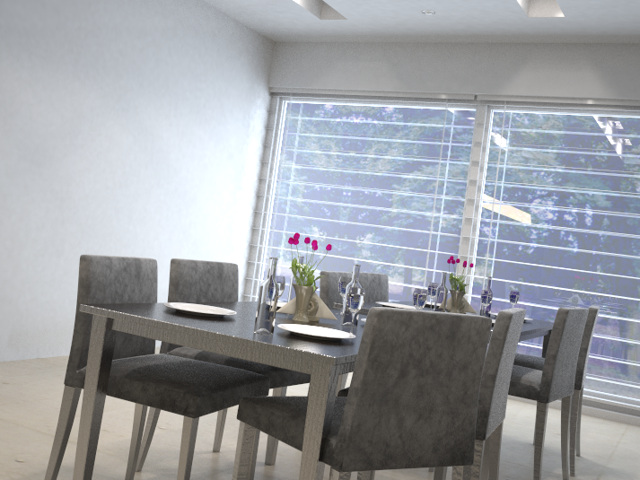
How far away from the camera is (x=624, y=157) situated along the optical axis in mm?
5478

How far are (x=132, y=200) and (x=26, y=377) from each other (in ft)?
4.90

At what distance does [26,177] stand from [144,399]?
259 centimetres

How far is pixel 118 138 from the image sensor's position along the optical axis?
16.4 feet

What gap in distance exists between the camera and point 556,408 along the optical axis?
17.8 feet

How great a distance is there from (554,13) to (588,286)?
6.14 feet

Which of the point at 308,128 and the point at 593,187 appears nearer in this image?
the point at 593,187

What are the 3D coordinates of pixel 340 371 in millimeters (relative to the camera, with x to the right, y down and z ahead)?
(50, 321, 1960)

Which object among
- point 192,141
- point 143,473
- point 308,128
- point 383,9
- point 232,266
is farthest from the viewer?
point 308,128

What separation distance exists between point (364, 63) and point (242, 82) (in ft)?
3.20

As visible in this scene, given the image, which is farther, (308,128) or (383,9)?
(308,128)

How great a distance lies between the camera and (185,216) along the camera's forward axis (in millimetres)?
5759

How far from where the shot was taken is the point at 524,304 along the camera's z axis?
5594 millimetres

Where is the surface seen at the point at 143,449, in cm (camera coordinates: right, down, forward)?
(-63, 74, 285)

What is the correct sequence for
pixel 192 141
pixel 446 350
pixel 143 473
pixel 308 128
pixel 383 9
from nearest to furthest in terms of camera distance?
1. pixel 446 350
2. pixel 143 473
3. pixel 383 9
4. pixel 192 141
5. pixel 308 128

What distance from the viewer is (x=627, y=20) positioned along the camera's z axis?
4867mm

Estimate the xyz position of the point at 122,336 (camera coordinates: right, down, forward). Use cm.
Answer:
(-62, 30, 248)

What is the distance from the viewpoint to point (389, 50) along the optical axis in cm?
610

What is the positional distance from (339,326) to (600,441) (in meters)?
2.62

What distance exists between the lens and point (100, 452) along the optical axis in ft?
9.86

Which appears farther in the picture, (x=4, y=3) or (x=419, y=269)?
(x=419, y=269)

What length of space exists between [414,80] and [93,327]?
14.1 feet

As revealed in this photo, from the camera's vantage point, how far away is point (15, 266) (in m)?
4.39
